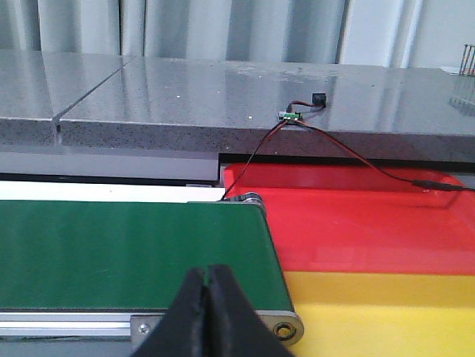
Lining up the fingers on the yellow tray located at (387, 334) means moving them 148 mm to the right and 167 mm down.
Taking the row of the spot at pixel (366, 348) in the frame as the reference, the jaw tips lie above it.
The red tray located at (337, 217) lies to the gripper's right.
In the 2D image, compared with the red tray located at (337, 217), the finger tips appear lower.
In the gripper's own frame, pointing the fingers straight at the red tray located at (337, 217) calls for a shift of 161 mm to the right and 150 mm down.
